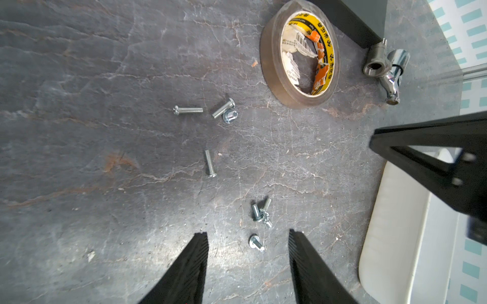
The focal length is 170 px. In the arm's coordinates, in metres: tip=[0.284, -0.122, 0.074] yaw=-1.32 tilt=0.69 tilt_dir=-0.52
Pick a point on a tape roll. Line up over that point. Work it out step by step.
Tape roll: pixel (300, 13)
Spot straight below the gripper: (210, 209)
Gap right in the picture ≈ 0.084 m
Gap up in the picture ≈ 0.176 m
Picture right, in the arm's axes = (cos(yaw), sin(yaw)) = (cos(-1.32), sin(-1.32)) = (0.248, -0.969)
Picture up, in the arm's axes = (-sin(yaw), cos(yaw)) = (0.969, 0.248)
Move = gap right · picture right + gap up · picture up = 0.084 · (0.248, -0.969) + 0.176 · (0.969, 0.248) = (0.191, -0.038) m
Target = tip + move = (0.284, -0.122) + (0.191, -0.038) = (0.475, -0.160) m
Length of the move = √(0.191² + (-0.038)²) = 0.195 m
Already lined up (within 0.02 m)? 0.195 ≥ 0.02, so no
